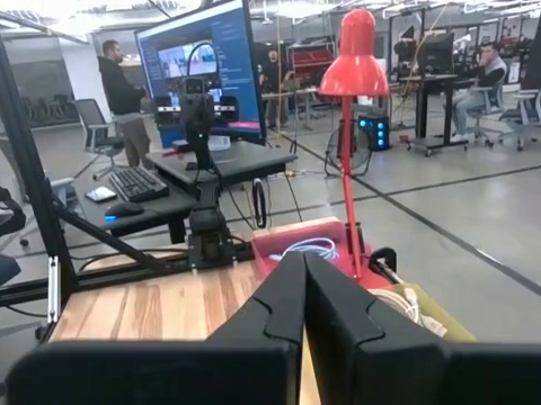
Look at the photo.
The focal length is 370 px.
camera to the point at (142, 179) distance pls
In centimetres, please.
About 144.4 centimetres.
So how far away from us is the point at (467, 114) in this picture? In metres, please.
Approximately 4.967 metres.
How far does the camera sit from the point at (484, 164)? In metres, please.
Estimated at 4.202 metres.
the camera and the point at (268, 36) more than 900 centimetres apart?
no
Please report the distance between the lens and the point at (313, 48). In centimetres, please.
About 541.5 centimetres from the camera.
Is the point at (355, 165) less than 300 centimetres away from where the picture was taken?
no
